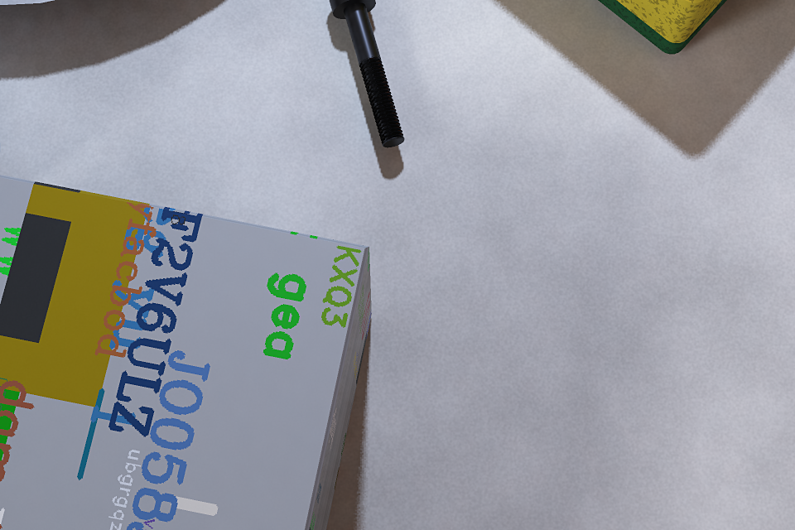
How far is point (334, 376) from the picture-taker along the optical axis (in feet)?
1.017

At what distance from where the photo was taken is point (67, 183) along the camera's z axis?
385 millimetres

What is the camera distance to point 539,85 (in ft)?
1.290

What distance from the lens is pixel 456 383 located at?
37.2cm

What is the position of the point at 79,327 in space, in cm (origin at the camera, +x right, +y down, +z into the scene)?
(-6.5, 1.3, 31.2)

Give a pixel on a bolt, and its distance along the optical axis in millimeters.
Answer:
(371, 67), 386 millimeters

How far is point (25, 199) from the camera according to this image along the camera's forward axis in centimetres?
31.9

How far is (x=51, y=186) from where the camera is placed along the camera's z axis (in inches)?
12.62

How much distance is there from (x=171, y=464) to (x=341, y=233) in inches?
3.77

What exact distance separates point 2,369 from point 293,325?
0.194ft

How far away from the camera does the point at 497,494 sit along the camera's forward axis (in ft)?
1.198

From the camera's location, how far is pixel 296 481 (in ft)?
0.998

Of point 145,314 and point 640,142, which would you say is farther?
point 640,142

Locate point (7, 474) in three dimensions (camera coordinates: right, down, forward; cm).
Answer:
(-7.7, 4.1, 30.4)

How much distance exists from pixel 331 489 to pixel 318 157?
0.283ft

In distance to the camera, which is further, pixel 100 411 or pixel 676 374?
pixel 676 374

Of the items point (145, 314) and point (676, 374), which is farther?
point (676, 374)

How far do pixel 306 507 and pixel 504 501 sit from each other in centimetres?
7.6
